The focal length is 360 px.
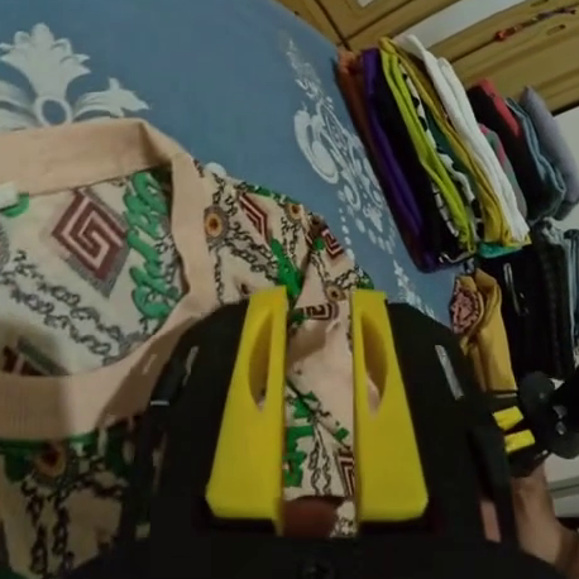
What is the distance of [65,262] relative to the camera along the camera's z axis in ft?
0.532

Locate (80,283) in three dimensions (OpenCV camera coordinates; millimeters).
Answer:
(-107, -4, 166)

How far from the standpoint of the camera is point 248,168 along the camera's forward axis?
1.009ft

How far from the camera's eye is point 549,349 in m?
0.868

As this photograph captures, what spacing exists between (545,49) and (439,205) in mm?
1209

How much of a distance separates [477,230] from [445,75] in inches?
11.43

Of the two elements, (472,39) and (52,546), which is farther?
(472,39)

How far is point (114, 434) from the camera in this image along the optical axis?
0.150m

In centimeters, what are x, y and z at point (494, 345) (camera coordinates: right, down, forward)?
(40.4, 10.9, 62.3)

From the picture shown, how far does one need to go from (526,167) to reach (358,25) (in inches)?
42.70

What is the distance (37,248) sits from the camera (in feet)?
0.497

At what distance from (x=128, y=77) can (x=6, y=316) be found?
7.55 inches

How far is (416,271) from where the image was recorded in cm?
58.0

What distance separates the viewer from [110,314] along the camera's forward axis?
175mm

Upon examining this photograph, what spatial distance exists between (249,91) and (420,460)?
386 millimetres

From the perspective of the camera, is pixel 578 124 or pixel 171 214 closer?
pixel 171 214

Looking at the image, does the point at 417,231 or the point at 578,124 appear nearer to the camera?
the point at 417,231

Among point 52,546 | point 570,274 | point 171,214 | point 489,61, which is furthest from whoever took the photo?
point 489,61

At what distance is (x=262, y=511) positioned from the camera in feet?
0.197

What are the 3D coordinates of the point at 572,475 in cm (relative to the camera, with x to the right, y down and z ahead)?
(143.3, 94.7, 129.4)

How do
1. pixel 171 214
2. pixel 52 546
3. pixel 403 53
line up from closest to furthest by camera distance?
1. pixel 52 546
2. pixel 171 214
3. pixel 403 53

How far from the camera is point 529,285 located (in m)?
0.896

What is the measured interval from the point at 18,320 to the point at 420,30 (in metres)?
1.751
